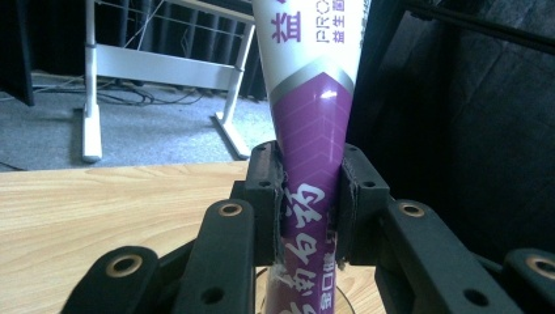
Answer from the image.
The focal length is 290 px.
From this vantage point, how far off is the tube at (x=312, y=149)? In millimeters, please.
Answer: approx. 85 millimeters
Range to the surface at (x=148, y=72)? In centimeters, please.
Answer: approx. 147.0 centimeters
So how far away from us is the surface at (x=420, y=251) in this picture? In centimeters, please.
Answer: approx. 5.8 centimeters
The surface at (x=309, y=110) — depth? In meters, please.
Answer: approx. 0.082 meters
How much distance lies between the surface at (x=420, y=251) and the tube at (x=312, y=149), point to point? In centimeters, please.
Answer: approx. 4.0 centimeters
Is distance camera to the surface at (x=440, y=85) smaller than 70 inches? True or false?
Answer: true
